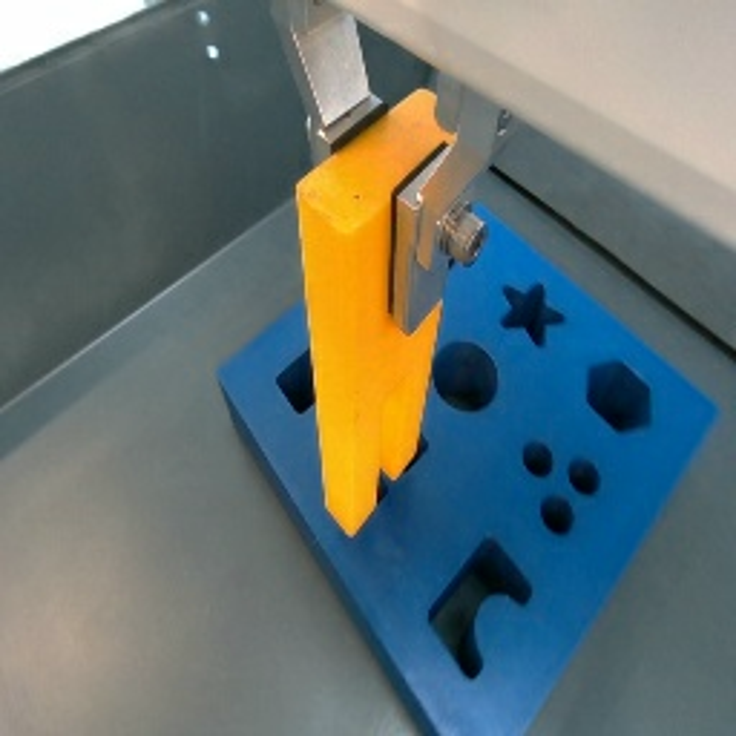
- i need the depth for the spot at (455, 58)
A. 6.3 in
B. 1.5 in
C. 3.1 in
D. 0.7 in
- C
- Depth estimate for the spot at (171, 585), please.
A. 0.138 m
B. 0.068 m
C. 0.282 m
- C
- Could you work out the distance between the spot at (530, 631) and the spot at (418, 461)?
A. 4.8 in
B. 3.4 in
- B
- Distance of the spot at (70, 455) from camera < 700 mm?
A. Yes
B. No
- A
